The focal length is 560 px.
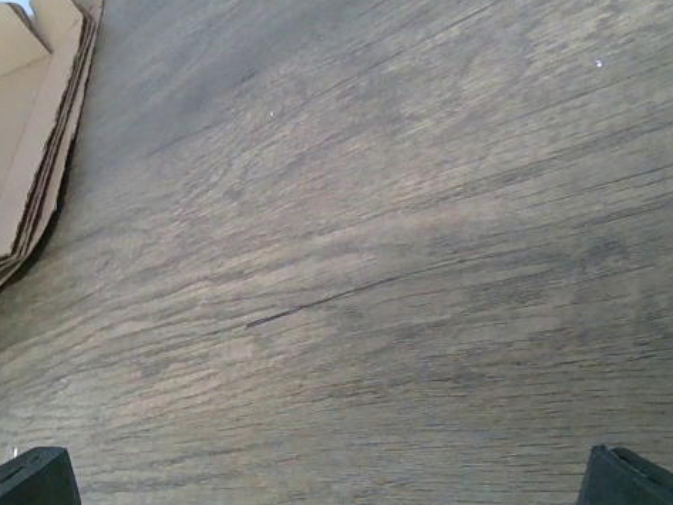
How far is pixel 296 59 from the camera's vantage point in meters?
0.302

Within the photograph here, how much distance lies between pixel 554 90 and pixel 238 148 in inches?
6.48

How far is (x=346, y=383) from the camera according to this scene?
200 millimetres

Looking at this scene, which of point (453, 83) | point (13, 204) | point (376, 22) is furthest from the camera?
point (13, 204)

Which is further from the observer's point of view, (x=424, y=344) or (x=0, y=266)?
(x=0, y=266)

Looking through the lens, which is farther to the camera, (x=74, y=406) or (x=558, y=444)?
(x=74, y=406)

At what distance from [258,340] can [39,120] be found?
0.353 m

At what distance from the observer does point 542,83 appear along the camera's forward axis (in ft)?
0.665

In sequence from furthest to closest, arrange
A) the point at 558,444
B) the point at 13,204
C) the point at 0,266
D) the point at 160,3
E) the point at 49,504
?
the point at 160,3, the point at 13,204, the point at 0,266, the point at 558,444, the point at 49,504

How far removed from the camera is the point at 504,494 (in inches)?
6.06

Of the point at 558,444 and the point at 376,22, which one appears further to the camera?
the point at 376,22

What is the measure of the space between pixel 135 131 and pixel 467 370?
0.301 meters

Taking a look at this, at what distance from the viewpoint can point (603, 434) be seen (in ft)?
0.479

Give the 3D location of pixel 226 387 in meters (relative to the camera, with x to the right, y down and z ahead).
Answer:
(-0.047, 0.058, 0.235)

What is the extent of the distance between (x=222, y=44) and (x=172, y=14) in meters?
0.096

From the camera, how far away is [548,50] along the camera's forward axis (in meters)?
0.207

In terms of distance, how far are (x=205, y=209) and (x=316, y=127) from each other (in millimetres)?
76

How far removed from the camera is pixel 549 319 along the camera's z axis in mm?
167

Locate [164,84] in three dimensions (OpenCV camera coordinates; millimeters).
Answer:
(-119, -116, 386)

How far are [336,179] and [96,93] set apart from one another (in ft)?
1.008

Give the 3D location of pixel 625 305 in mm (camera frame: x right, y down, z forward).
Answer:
(81, 15, 156)

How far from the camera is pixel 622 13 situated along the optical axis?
195 mm

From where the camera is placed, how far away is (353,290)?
215 mm
